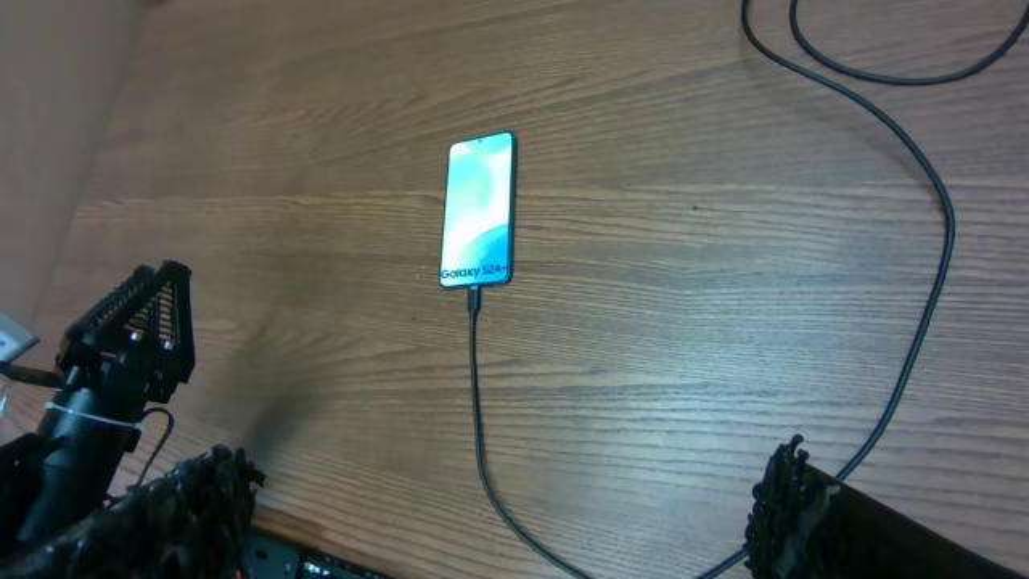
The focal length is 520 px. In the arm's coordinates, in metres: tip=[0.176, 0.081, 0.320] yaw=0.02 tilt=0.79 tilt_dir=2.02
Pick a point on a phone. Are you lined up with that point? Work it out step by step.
Phone: at (476, 250)
Where the gripper would land if lowered straight down: (680, 446)
Offset right in the picture ~ -0.174 m
Offset up in the picture ~ 0.178 m
Picture right, in the arm's axes = (cos(yaw), sin(yaw)) = (cos(0.02), sin(0.02)) = (1.000, 0.020)
Picture up, in the arm's axes = (-sin(yaw), cos(yaw)) = (-0.020, 1.000)
Move = offset right * picture right + offset up * picture up = -0.174 * (1.000, 0.020) + 0.178 * (-0.020, 1.000) = (-0.178, 0.175) m
Goal = tip + move = (0.176, 0.081) + (-0.178, 0.175) = (-0.002, 0.256) m
Distance to move = sqrt((-0.178)**2 + 0.175**2) = 0.250 m
Lined up (within 0.02 m)? 0.250 >= 0.02, so no
